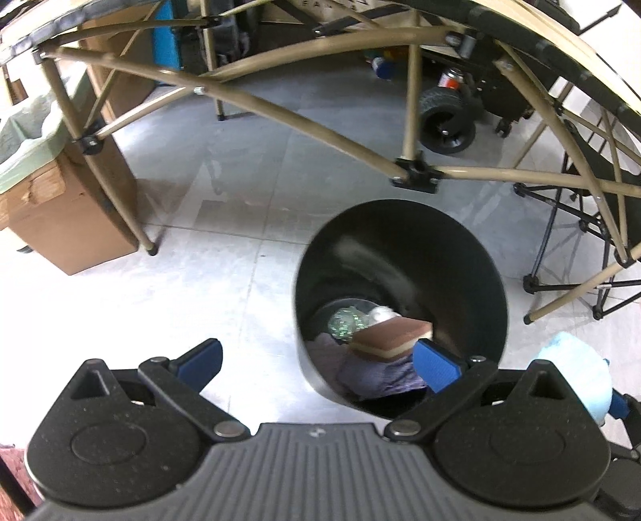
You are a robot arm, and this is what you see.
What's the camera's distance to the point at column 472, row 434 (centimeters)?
5.3 cm.
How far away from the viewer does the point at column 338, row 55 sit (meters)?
0.942 m.
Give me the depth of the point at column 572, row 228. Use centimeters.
71.0 cm.
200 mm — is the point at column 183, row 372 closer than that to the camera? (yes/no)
Yes.
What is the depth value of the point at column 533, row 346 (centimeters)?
53.4 cm.
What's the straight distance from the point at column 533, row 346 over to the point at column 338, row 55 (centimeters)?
115.4 cm.
